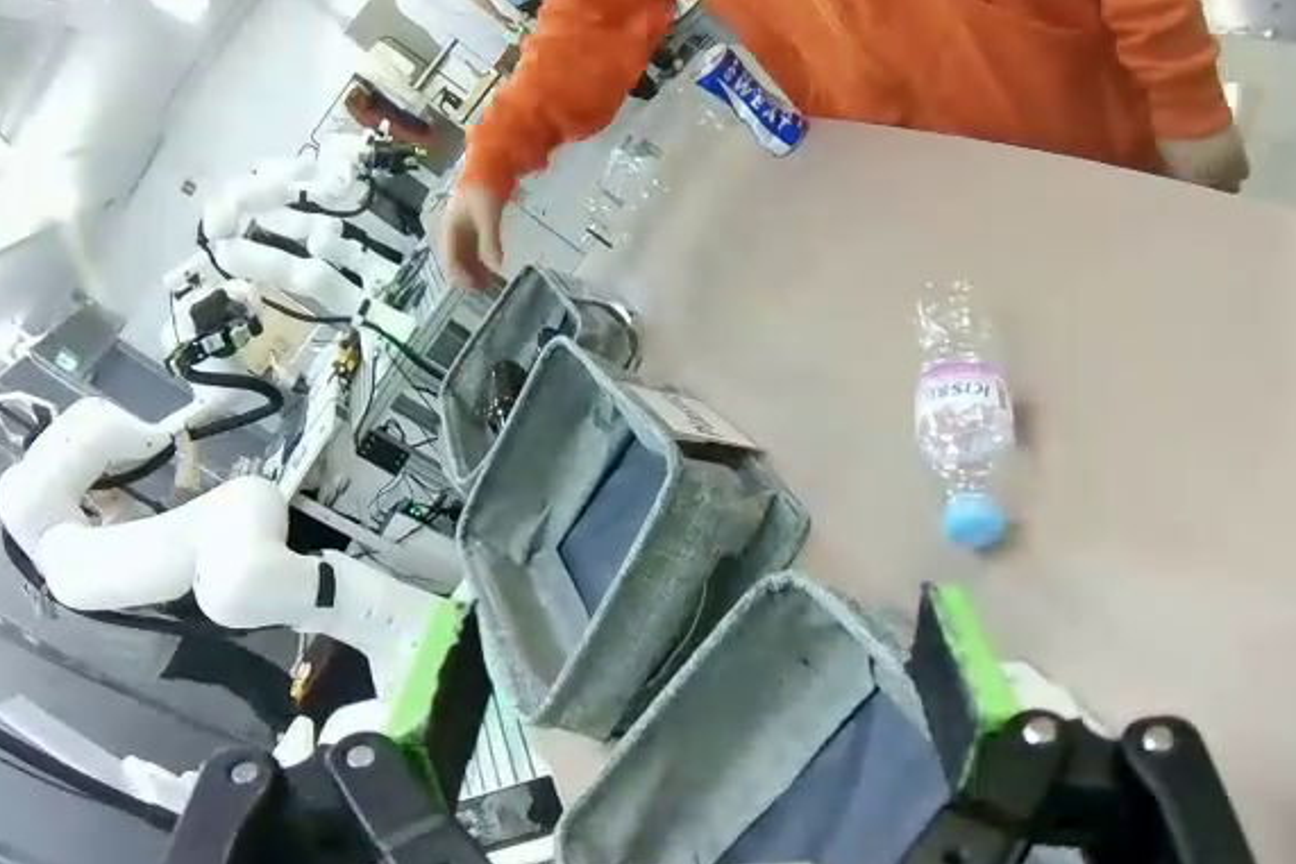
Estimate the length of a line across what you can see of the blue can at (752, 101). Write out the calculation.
Real span ~ 13.3 cm
Opposite edges: (705, 58), (798, 144)
Apparent span = sqrt((798 - 705)**2 + (144 - 58)**2) = 127 px
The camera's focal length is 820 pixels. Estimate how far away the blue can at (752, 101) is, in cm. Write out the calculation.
Depth = focal length * real span / apparent span = 820 * 13.3 / 127 = 85.9 cm
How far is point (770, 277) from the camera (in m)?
0.729
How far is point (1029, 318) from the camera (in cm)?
47.3
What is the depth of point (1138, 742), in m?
0.088
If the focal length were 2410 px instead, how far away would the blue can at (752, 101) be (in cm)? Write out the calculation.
Depth = focal length * real span / apparent span = 2410 * 13.3 / 127 = 252.4 cm
